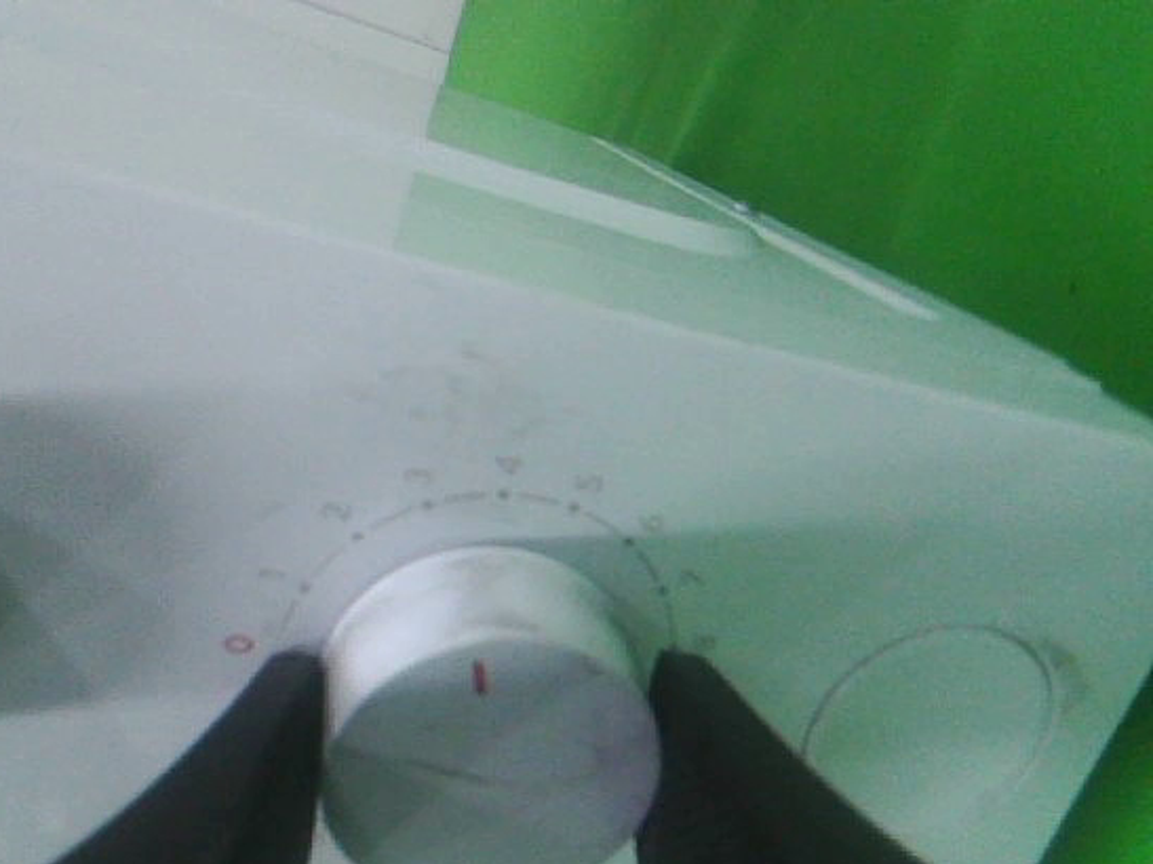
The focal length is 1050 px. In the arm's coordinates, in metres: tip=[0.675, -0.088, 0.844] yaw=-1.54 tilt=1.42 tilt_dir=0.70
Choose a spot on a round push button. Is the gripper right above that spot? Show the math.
Round push button: pixel (943, 728)
Where the gripper would land: (912, 772)
Offset right in the image ≈ 0.001 m
Offset up in the image ≈ 0.006 m
Image right, in the arm's axes = (cos(yaw), sin(yaw)) = (cos(-1.54), sin(-1.54)) = (0.031, -1.000)
Image up, in the arm's axes = (-sin(yaw), cos(yaw)) = (1.000, 0.031)
Move = offset right × image right + offset up × image up = 0.001 × (0.031, -1.000) + 0.006 × (1.000, 0.031) = (0.006, -0.001) m
New position = tip + move = (0.675, -0.088) + (0.006, -0.001) = (0.681, -0.089) m
Length of the move = √(0.006² + (-0.001)²) = 0.006 m
Lined up (within 0.02 m)? 0.006 < 0.02, so yes
